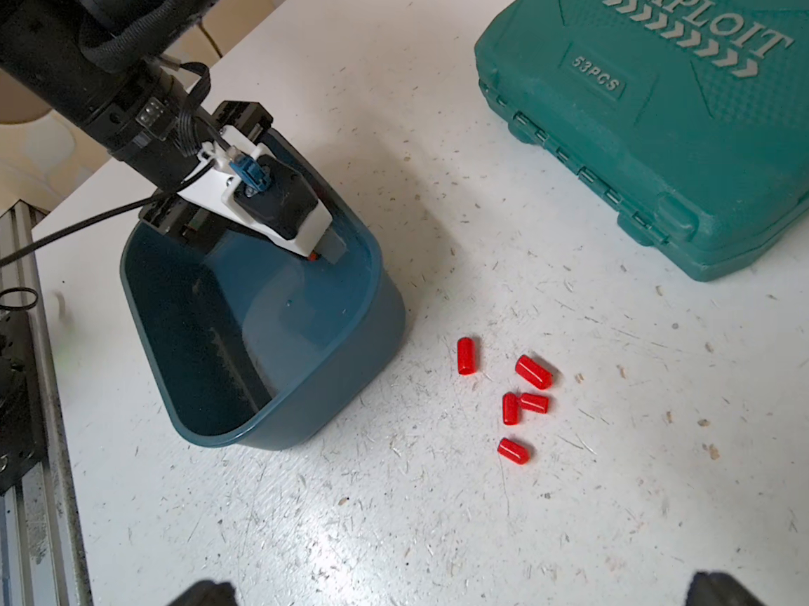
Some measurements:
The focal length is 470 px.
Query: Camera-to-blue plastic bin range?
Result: 382 millimetres
